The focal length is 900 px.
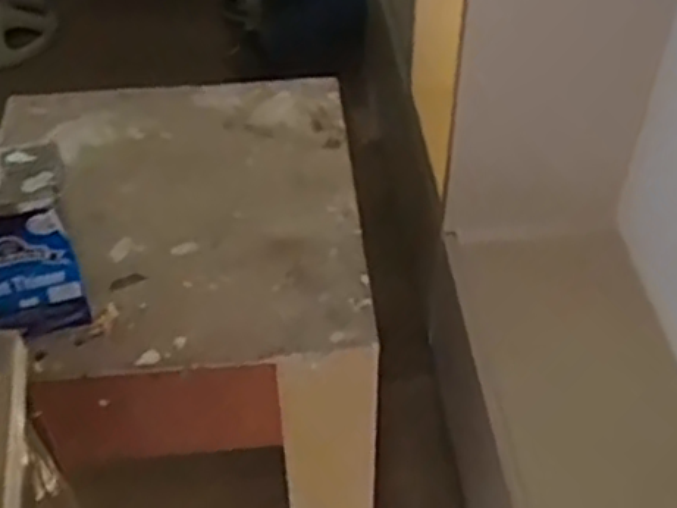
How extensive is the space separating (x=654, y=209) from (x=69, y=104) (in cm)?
99.4

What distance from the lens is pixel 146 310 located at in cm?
124.5

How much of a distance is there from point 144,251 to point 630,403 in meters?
0.935

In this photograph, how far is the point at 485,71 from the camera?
150.0 centimetres

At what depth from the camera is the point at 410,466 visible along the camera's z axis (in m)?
1.671

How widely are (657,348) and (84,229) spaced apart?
1.002 meters

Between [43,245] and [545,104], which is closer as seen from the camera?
[43,245]

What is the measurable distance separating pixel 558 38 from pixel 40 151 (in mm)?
758

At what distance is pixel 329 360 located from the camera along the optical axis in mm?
1203

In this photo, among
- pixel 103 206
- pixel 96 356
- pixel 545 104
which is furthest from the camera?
pixel 545 104

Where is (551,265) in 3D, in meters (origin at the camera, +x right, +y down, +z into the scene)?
(0.393, 0.020, 1.663)

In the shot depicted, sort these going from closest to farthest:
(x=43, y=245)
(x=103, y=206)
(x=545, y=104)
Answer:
(x=43, y=245), (x=103, y=206), (x=545, y=104)

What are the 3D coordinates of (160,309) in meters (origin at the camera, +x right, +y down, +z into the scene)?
(-0.245, 0.076, 1.247)

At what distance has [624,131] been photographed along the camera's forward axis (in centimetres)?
136.9

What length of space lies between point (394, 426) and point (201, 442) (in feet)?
1.542

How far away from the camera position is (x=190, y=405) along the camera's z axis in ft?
4.457

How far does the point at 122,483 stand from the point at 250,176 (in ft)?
2.024

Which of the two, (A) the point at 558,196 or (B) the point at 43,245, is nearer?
(B) the point at 43,245

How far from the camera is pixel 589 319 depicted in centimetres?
165.4

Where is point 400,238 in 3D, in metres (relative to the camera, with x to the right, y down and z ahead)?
(0.142, -0.036, 2.077)

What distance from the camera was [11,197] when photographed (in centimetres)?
106.8

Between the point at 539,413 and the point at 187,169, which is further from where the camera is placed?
the point at 539,413

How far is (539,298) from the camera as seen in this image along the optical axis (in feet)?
5.573
